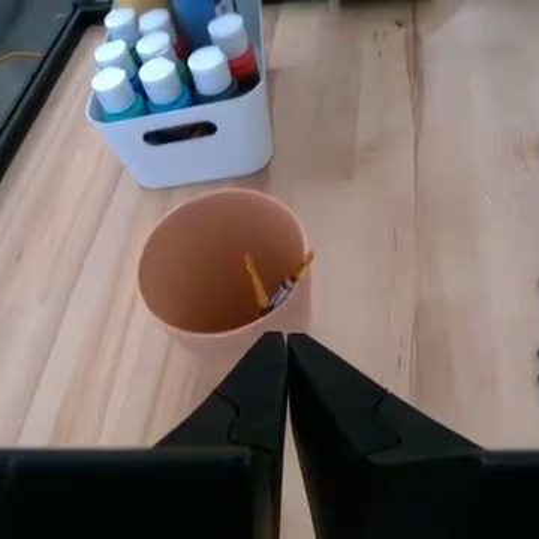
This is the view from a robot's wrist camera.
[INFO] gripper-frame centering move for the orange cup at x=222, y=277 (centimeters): left 2.2, down 3.1
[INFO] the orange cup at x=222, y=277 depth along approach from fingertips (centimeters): 13.7
